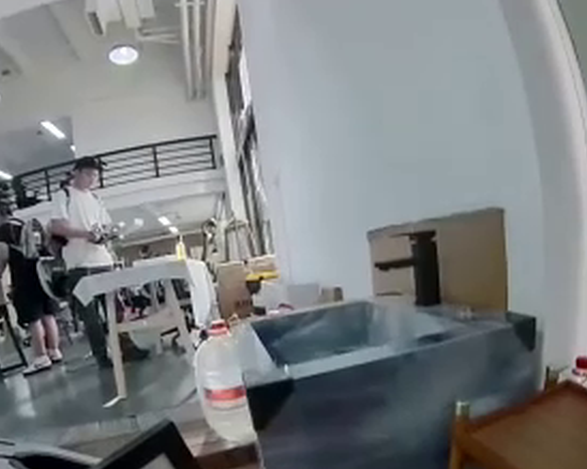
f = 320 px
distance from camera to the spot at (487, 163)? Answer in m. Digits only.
0.648
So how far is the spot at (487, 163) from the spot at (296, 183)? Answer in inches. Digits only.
58.5
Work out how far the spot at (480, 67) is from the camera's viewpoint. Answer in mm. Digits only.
634
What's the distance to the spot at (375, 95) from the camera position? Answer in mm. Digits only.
1063
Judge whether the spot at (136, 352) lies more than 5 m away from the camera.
No
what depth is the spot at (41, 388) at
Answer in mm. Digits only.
2093
